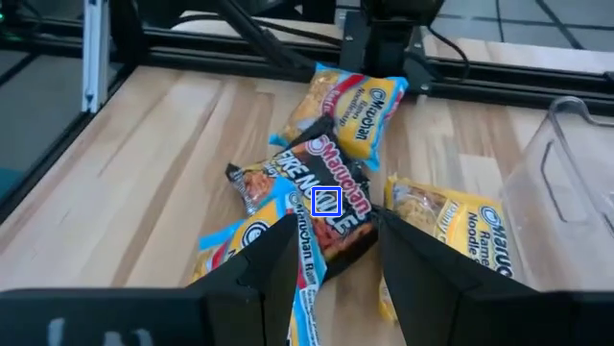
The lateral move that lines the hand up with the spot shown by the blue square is 0.2 cm left.
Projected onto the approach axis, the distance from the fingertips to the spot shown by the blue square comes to 14.4 cm.
